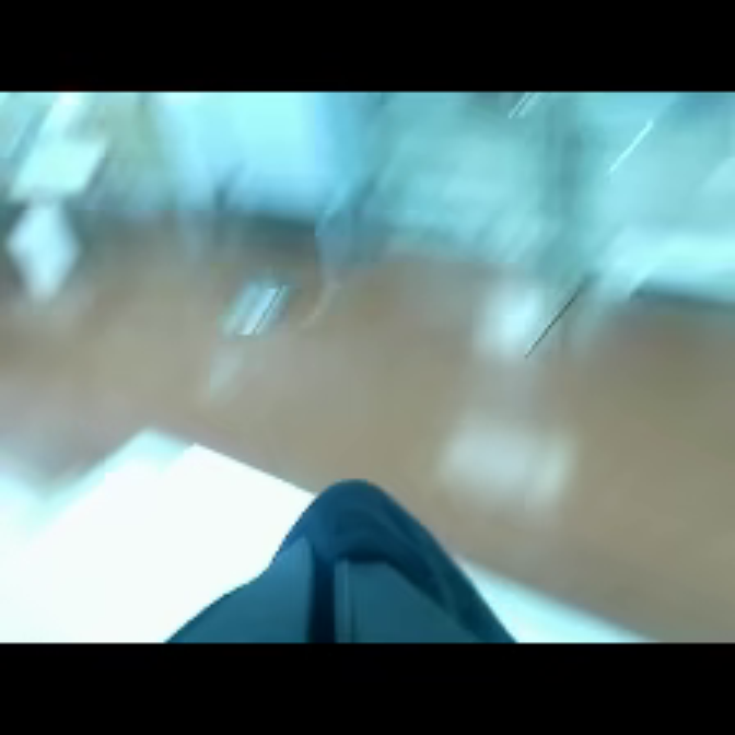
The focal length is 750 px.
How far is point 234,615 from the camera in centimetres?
14.1
